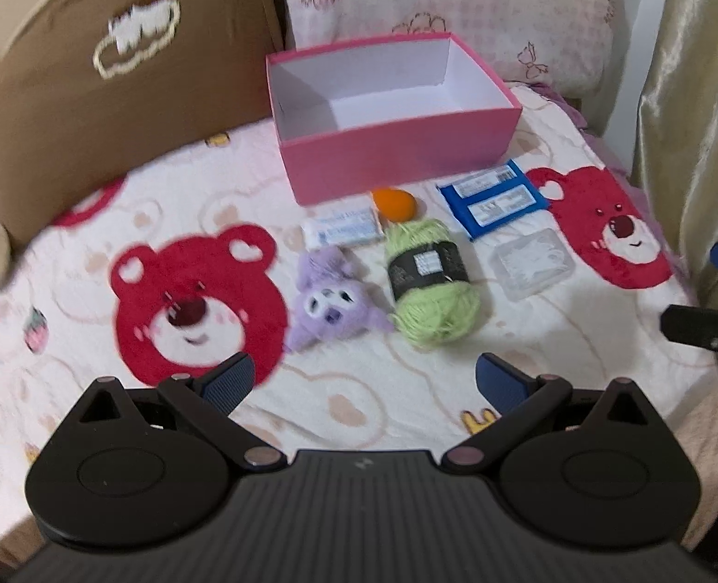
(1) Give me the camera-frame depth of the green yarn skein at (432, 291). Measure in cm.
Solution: 29.1 cm
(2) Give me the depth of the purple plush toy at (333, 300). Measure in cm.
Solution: 32.6 cm
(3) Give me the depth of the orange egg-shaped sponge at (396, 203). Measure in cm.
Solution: 37.3 cm
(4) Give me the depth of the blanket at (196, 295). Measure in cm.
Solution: 36.8 cm
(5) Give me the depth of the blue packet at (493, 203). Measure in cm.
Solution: 38.6 cm
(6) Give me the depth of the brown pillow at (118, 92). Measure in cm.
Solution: 33.6 cm
